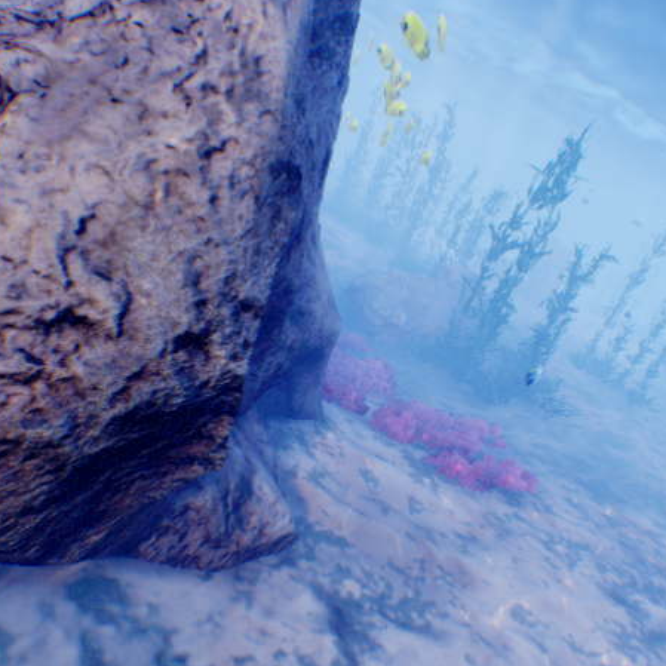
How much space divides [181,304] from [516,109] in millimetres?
46770

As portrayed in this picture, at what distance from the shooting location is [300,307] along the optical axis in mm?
6663

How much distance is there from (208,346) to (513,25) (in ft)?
91.7

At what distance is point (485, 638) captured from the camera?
18.5 ft

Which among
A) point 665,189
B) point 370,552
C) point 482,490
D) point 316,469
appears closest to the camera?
point 370,552

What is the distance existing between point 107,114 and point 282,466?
16.3 feet

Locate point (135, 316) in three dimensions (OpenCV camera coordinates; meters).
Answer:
(-1.10, -0.08, 2.87)

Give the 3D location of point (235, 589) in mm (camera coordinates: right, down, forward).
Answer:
(-970, 2621, 4819)

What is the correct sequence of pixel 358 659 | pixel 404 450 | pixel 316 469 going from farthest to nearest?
pixel 404 450 > pixel 316 469 > pixel 358 659

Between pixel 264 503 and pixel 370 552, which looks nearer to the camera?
pixel 264 503

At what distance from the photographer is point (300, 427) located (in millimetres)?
7853

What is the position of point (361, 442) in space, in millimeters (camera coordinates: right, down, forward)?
(561, 2065, 8714)

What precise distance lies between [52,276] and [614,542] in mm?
10436

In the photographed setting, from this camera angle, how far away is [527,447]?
41.3ft

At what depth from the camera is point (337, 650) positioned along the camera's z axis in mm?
4855

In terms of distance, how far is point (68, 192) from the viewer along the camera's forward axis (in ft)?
9.22

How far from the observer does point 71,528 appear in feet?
11.0

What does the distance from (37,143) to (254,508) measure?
3686 mm

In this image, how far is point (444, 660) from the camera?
17.0 feet

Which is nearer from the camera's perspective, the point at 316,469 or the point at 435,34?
the point at 316,469

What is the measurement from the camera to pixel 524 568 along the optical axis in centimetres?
708

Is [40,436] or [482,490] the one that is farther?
[482,490]

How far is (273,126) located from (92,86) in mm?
1037
